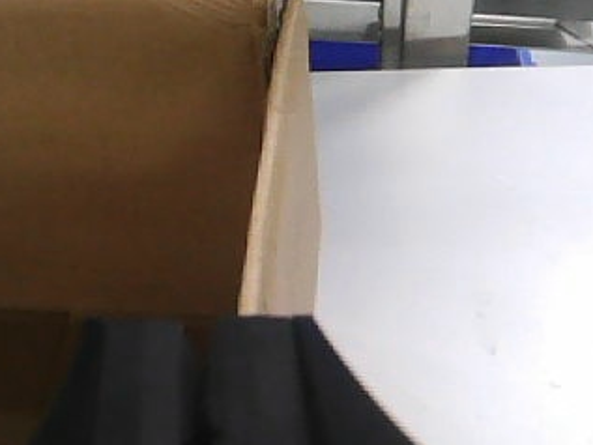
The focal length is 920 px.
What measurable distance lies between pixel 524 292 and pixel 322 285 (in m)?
0.118

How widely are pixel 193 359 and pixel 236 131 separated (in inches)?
12.50

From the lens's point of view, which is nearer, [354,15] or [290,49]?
[290,49]

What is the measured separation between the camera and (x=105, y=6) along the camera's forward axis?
0.368m

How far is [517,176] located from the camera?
63.8 centimetres

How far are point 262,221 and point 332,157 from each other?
0.378 metres

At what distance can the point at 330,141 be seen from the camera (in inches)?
25.86

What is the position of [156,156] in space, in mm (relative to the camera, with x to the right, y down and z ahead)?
(-65, -31, 426)

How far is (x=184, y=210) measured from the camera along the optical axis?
0.453m

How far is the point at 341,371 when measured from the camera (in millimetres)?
101

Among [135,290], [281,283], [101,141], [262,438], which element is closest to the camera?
[262,438]

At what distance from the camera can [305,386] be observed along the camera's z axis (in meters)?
0.097

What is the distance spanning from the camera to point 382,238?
1.990ft

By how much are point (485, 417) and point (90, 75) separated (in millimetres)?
286

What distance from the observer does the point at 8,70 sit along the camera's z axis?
15.40 inches

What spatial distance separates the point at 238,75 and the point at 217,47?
0.016 m

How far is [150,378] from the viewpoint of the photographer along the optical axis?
0.096m

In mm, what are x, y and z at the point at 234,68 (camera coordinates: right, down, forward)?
(-26, -65, 386)

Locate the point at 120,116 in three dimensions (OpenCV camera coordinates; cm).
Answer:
(-7.9, -4.7, 40.8)

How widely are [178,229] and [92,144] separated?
0.067 metres

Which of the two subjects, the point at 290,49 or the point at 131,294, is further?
the point at 131,294

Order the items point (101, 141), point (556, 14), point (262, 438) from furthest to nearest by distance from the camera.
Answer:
point (556, 14)
point (101, 141)
point (262, 438)
